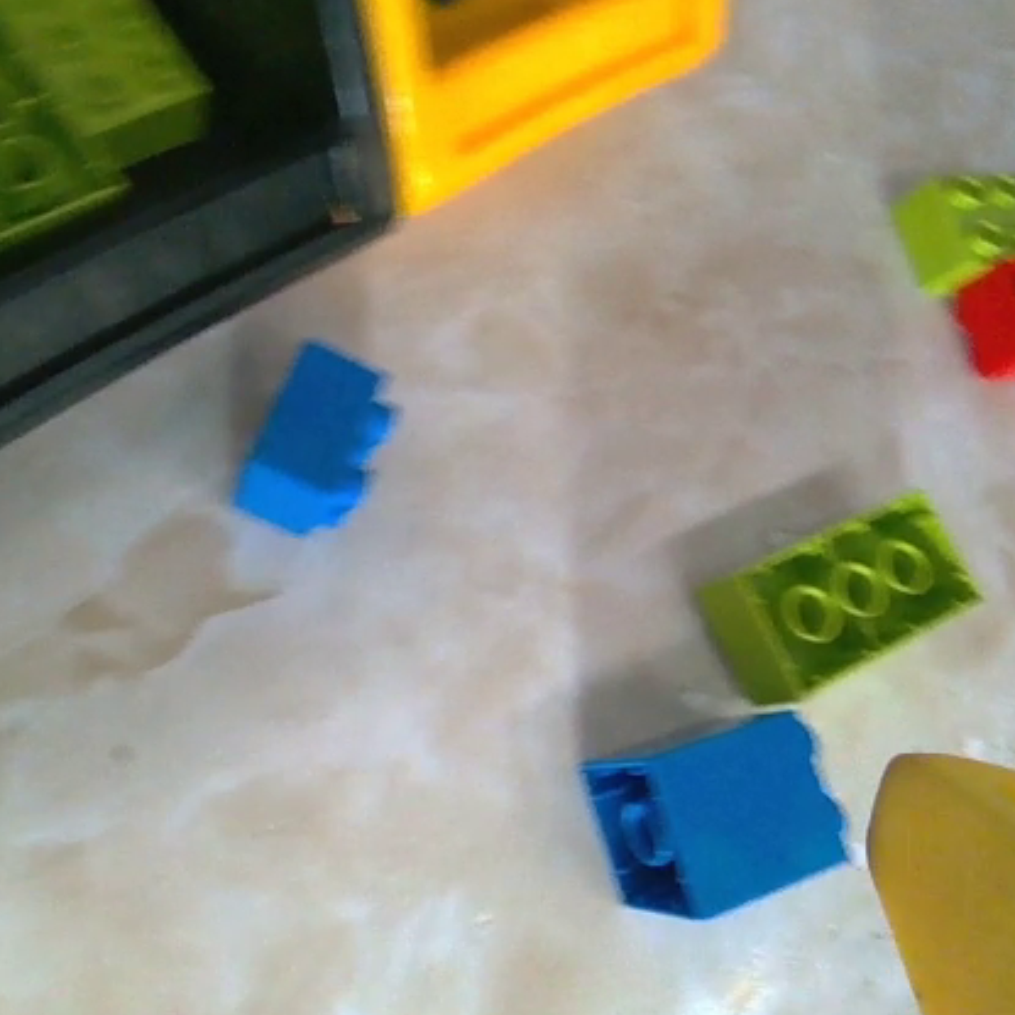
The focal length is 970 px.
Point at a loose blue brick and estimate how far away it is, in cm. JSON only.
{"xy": [712, 813], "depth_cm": 19.2}
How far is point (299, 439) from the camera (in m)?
0.195
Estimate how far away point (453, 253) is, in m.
0.259
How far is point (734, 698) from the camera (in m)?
0.236
